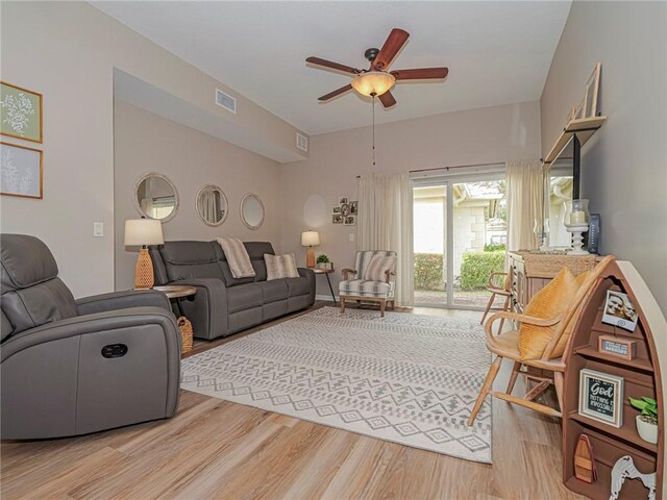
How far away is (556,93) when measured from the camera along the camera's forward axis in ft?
11.5

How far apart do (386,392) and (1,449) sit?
209cm

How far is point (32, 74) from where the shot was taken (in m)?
2.38

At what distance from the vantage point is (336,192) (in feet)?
19.7

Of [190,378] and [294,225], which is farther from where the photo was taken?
[294,225]

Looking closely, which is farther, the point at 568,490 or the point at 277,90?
the point at 277,90

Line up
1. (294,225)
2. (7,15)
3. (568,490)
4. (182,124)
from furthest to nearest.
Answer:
(294,225)
(182,124)
(7,15)
(568,490)

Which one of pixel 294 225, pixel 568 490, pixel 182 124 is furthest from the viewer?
pixel 294 225

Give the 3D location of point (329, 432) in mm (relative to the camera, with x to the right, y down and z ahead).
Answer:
(-20, 990, 1786)

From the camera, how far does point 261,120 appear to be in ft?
15.8

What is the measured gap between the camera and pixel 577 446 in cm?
141

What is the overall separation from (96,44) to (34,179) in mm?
1293

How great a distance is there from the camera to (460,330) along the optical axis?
153 inches

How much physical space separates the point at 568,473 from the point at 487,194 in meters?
4.32

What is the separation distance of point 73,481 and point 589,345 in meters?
2.35

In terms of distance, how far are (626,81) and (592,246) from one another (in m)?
0.96

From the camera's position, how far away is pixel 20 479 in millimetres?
1415

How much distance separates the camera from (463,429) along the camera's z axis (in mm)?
1790

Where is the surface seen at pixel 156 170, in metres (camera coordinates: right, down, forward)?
(-2.16, -0.98, 4.04)

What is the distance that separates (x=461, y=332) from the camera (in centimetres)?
379

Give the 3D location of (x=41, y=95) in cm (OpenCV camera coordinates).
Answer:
(-214, -113, 242)

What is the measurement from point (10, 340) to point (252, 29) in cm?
302

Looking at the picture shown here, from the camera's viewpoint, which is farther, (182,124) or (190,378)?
(182,124)
